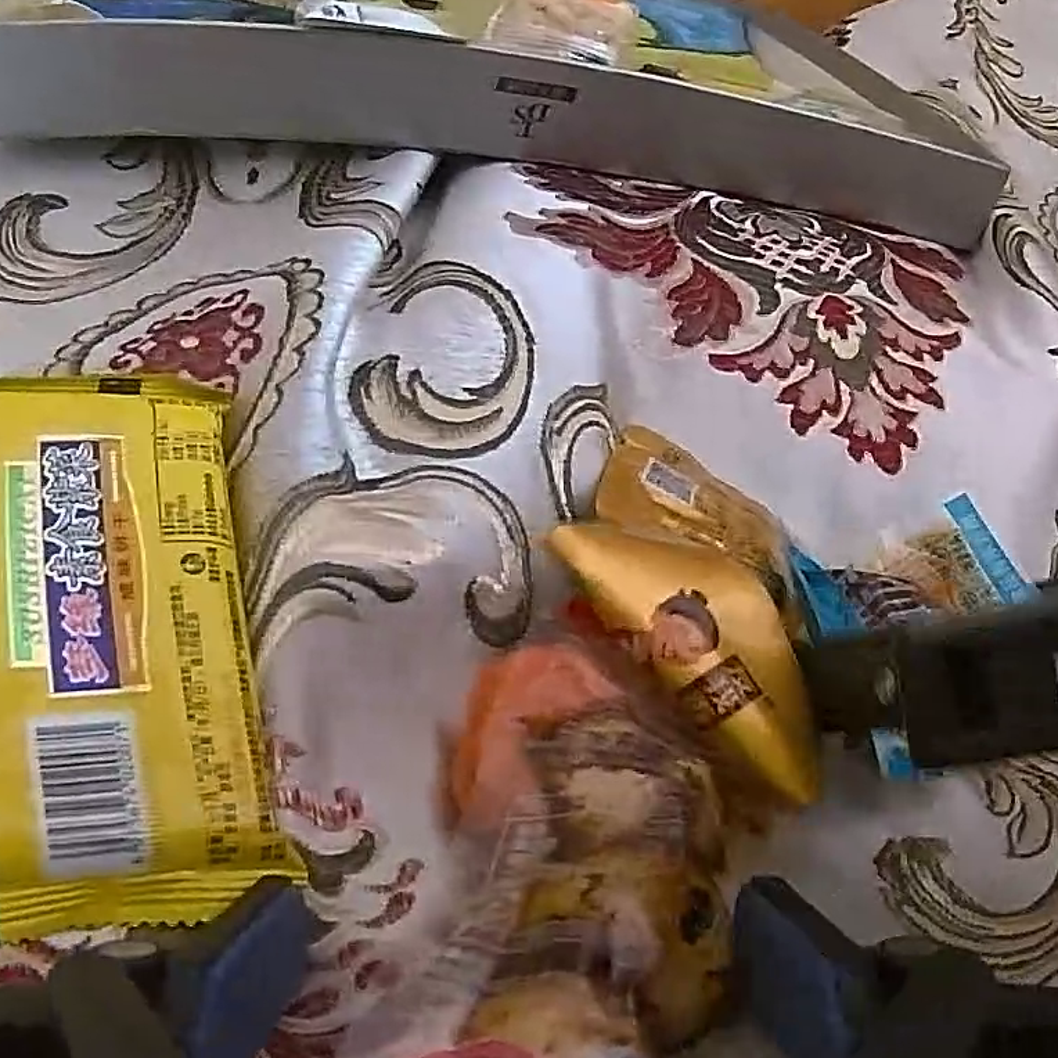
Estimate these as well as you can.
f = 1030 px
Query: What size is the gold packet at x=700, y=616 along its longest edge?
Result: 2.2 inches
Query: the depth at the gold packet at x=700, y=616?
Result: 7.0 inches
